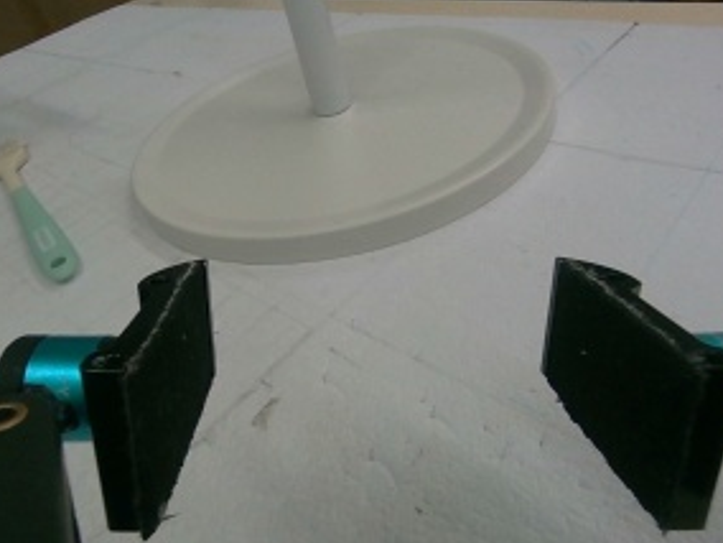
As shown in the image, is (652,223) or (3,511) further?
(652,223)

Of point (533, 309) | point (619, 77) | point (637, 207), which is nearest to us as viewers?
point (533, 309)

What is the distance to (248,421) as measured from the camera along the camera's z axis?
0.154 m

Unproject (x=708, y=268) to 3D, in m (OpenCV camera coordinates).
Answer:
(0.101, -0.001, 0.168)

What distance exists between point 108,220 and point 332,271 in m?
0.130

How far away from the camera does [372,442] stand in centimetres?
14.2

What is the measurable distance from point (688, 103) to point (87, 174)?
299 millimetres

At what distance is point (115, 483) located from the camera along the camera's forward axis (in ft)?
0.216

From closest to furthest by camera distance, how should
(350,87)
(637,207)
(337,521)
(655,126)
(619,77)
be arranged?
(337,521)
(637,207)
(655,126)
(619,77)
(350,87)

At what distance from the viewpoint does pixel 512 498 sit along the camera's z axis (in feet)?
0.413

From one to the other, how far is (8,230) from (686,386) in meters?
0.302

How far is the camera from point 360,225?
197 millimetres

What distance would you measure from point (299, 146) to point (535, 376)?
153 millimetres

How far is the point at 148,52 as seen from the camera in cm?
47.3

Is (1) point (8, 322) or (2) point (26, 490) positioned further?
(1) point (8, 322)

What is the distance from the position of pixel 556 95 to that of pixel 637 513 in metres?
0.180

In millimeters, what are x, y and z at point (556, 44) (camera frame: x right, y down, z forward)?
(105, -123, 309)

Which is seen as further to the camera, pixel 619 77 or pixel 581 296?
pixel 619 77

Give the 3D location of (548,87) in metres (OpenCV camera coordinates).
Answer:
(0.081, -0.080, 0.247)

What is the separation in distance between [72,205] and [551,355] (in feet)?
0.857

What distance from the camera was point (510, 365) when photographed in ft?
0.504

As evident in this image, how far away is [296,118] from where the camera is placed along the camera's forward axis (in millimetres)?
276

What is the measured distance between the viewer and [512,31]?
337 millimetres
